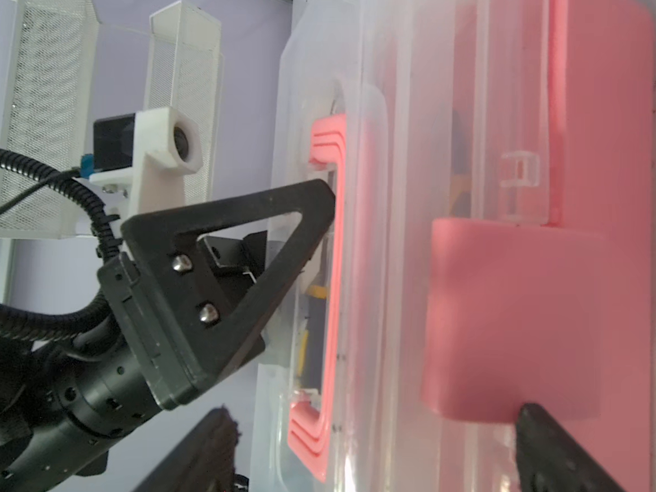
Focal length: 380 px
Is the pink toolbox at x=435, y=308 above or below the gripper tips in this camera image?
Above.
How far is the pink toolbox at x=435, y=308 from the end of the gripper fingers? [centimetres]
3.2 cm.
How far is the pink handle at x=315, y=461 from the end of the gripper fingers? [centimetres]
5.9 cm.
